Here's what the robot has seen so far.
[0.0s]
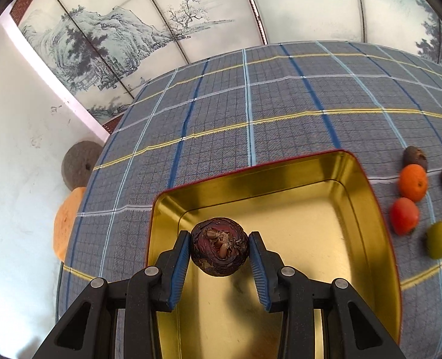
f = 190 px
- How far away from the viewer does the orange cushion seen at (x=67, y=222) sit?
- ~562 millimetres.
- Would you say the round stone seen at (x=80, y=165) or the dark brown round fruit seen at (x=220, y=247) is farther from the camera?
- The round stone.
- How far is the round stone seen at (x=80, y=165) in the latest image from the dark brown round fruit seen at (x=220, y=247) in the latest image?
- ~1517 millimetres.
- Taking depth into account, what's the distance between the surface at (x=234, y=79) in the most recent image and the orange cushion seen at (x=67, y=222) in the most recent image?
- ~798 millimetres.
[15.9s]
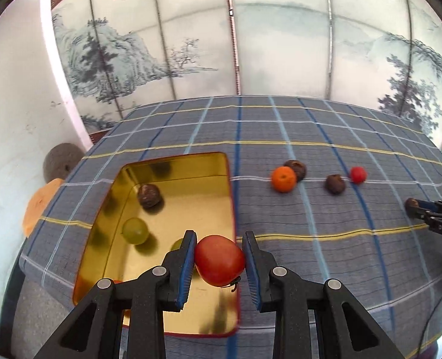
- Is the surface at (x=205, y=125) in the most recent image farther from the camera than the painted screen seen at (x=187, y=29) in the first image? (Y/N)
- N.
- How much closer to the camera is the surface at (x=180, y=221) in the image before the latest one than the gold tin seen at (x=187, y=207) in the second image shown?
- 81 millimetres.
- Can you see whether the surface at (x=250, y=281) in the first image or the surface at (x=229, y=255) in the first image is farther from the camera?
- The surface at (x=250, y=281) in the first image.
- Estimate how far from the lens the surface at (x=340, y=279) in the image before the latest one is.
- ~63 millimetres.
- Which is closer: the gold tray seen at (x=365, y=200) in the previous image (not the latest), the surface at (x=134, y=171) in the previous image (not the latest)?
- The gold tray seen at (x=365, y=200) in the previous image (not the latest).
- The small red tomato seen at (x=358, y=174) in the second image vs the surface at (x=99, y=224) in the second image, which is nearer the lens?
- The surface at (x=99, y=224) in the second image.
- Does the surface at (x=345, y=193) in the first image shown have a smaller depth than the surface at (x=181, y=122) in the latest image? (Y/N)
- Y.
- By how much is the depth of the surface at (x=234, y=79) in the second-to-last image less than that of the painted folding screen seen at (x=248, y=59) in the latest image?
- 450 millimetres.
